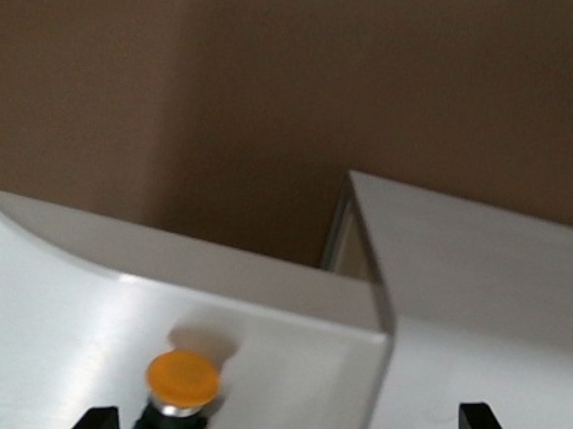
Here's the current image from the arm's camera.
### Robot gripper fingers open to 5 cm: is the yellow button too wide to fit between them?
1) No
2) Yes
1)

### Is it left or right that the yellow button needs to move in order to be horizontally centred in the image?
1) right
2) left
1)

